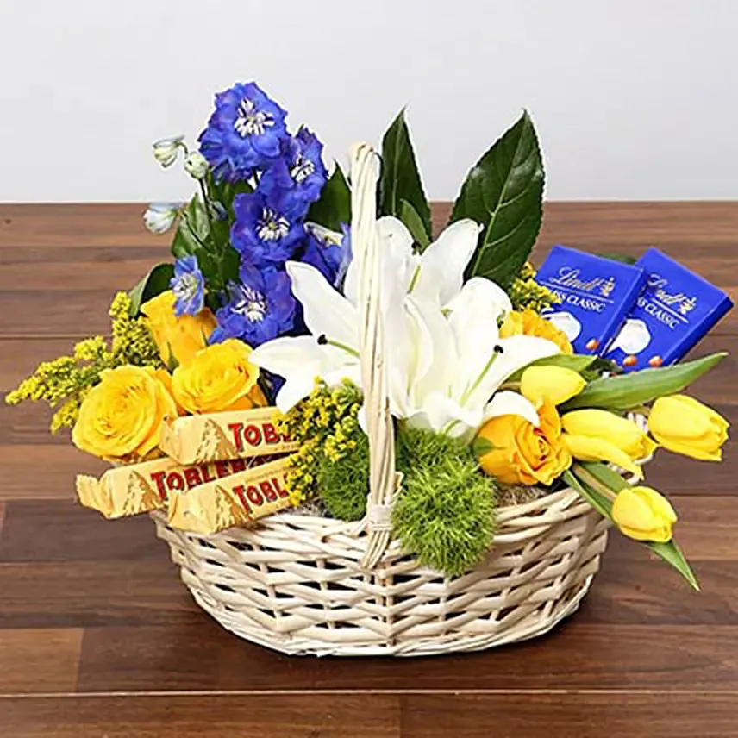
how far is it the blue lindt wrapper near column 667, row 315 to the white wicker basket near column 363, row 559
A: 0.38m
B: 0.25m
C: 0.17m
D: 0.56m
A

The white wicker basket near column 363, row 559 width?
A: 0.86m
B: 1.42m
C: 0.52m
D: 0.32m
D

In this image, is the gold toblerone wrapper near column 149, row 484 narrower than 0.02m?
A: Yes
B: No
B

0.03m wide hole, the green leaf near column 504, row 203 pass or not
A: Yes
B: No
B

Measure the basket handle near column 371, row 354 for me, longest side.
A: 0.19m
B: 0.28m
B

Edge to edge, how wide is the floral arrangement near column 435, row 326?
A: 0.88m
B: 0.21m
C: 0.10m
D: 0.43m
D

